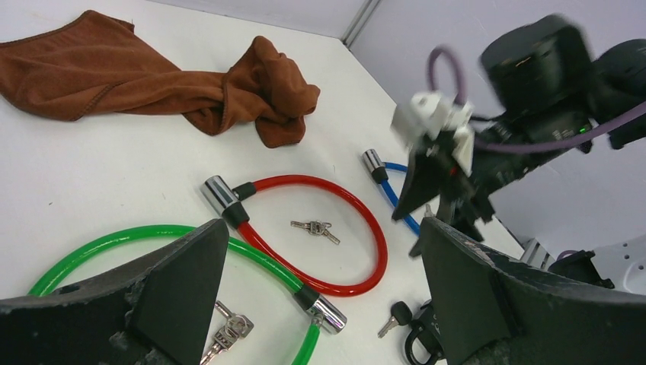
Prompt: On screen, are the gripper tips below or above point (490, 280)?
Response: Above

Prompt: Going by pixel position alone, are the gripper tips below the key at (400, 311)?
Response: No

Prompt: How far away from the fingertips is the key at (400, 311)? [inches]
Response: Approximately 11.7 inches

